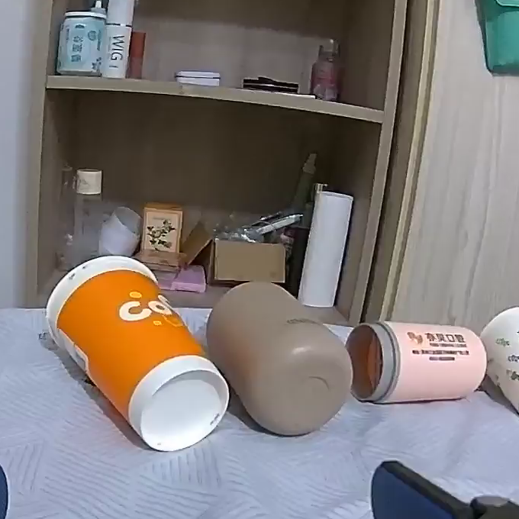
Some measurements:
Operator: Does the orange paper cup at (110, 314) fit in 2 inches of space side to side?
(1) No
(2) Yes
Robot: (1) No
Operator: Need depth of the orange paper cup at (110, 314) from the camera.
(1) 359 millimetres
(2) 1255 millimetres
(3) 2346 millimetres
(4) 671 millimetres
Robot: (1) 359 millimetres
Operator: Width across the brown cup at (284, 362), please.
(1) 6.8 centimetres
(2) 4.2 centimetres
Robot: (1) 6.8 centimetres
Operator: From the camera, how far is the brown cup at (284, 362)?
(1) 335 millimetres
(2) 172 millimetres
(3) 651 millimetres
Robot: (1) 335 millimetres
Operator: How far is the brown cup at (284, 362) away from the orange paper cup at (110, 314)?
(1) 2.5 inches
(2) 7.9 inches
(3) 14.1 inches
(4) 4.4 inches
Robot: (4) 4.4 inches
